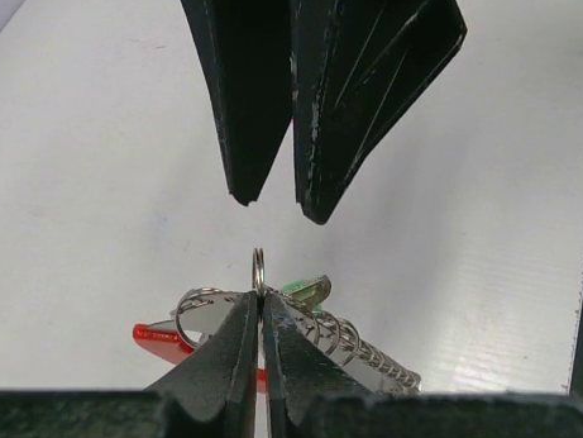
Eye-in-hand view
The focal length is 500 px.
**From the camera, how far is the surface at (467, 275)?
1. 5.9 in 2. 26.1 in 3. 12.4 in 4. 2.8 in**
3

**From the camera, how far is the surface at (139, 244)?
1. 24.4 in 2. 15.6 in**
2

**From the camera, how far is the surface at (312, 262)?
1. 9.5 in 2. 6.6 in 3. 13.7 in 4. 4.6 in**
3

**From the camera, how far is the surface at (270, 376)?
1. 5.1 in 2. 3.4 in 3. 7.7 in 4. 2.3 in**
2

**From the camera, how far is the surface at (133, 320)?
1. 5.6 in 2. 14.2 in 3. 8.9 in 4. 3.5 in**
2

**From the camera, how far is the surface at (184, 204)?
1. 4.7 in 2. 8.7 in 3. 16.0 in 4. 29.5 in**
3

